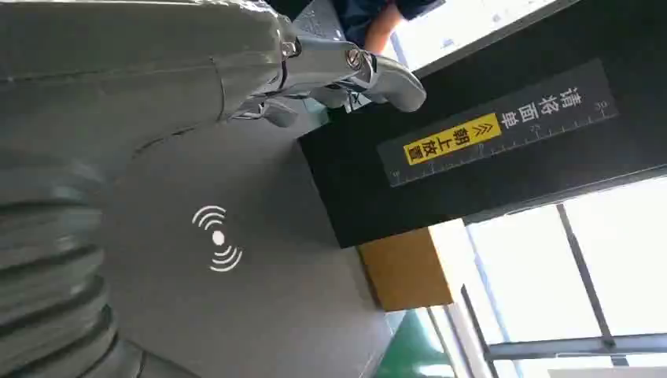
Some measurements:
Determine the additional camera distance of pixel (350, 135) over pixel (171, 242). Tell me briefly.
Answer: About 142 millimetres.
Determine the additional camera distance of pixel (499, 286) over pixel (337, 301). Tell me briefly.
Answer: About 1933 millimetres.
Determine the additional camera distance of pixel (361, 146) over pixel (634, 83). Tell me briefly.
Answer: About 116 millimetres.
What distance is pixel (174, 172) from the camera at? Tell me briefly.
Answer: It's about 243 millimetres away.
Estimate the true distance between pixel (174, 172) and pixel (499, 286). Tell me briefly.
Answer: roughly 2495 millimetres
